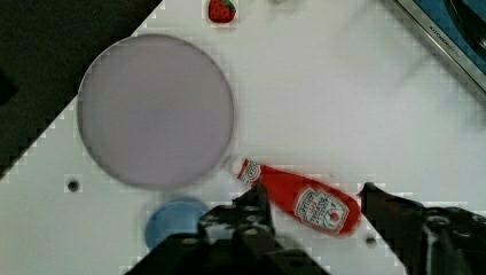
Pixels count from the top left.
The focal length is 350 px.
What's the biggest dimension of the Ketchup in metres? about 0.215m
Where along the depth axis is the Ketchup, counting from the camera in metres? about 0.537m
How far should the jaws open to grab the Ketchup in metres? about 0.060m
